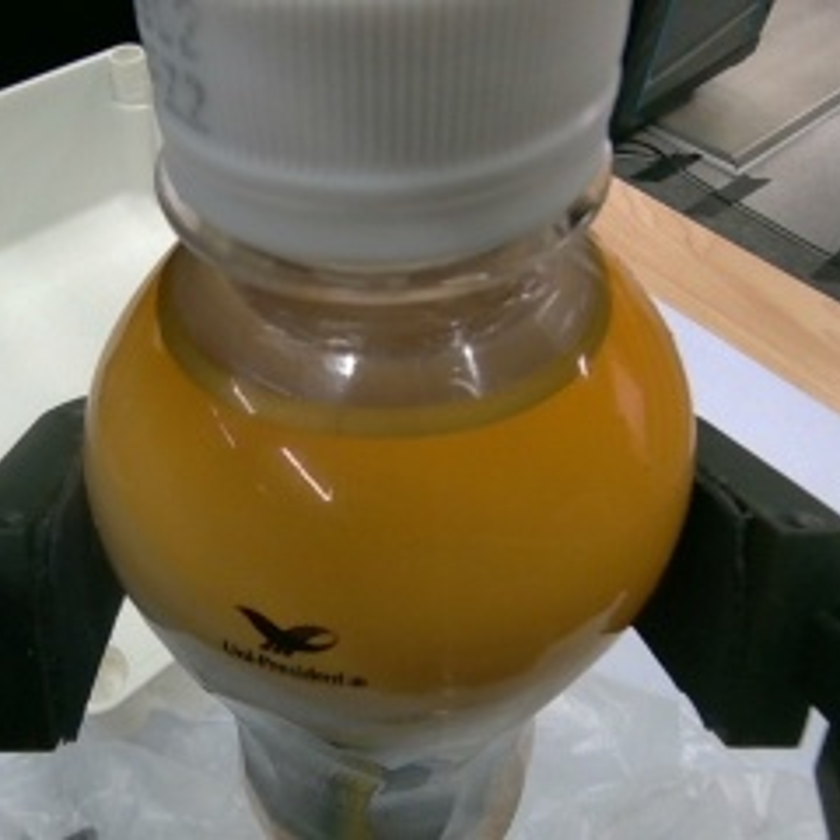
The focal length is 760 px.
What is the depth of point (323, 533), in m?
0.062
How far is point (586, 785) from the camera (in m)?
0.249
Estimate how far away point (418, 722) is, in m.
0.071
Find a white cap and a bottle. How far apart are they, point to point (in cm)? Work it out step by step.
White cap: at (386, 124), depth ≈ 4.6 cm
Bottle: at (390, 411), depth ≈ 6.1 cm
Offset in the image plane ≈ 1.7 cm
Depth offset = 6.1 − 4.6 = 1.5 cm
Total distance = √(offset in the image plane² + depth offset²) = √(1.7² + 1.5²) = 2.3 cm
